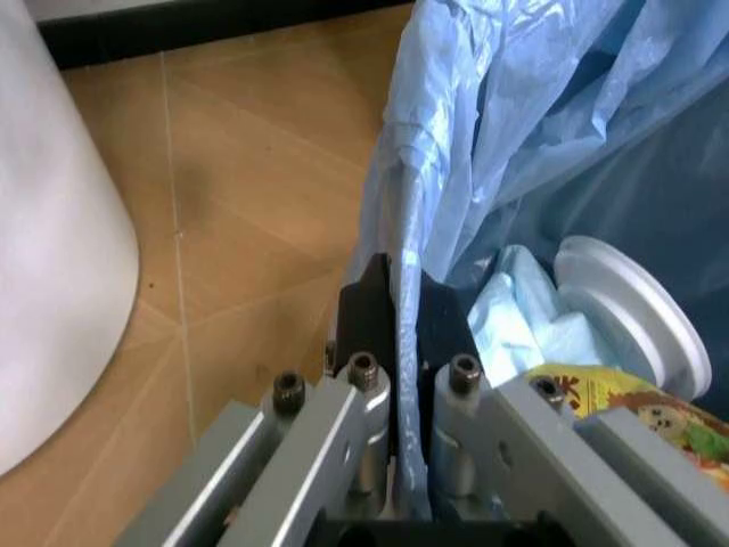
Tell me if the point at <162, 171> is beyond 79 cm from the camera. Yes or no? No.
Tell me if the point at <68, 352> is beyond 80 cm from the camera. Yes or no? No.
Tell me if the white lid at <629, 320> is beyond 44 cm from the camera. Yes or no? No.
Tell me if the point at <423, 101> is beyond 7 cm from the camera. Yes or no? Yes.
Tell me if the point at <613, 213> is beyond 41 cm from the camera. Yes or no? No.
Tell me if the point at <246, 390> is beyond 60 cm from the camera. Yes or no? No.
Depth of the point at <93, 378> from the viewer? About 38.6 cm.
